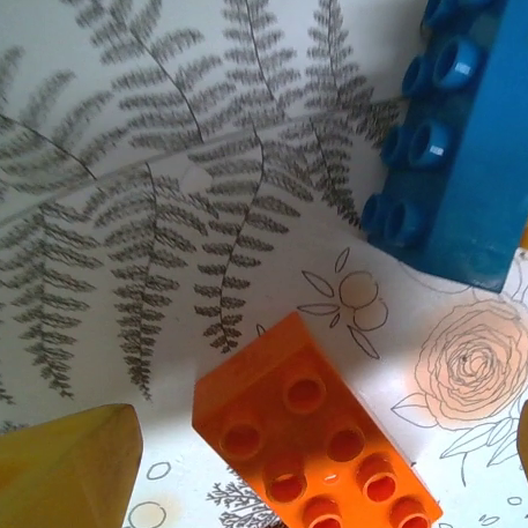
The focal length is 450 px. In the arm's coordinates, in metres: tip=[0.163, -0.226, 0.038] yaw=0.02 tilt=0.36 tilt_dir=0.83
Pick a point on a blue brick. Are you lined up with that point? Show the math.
Blue brick: pixel (490, 88)
Spot straight below the gripper: (323, 410)
Gap right in the picture ~ 0.029 m
Gap up in the picture ~ 0.065 m
Picture right, in the arm's axes = (cos(yaw), sin(yaw)) = (cos(0.02), sin(0.02)) = (1.000, 0.020)
Picture up, in the arm's axes = (-sin(yaw), cos(yaw)) = (-0.020, 1.000)
Move = gap right * picture right + gap up * picture up = 0.029 * (1.000, 0.020) + 0.065 * (-0.020, 1.000) = (0.028, 0.066) m
New position = tip + move = (0.163, -0.226) + (0.028, 0.066) = (0.191, -0.160) m
Length of the move = sqrt(0.028**2 + 0.066**2) = 0.072 m
Lined up (within 0.02 m)? 0.072 >= 0.02, so no
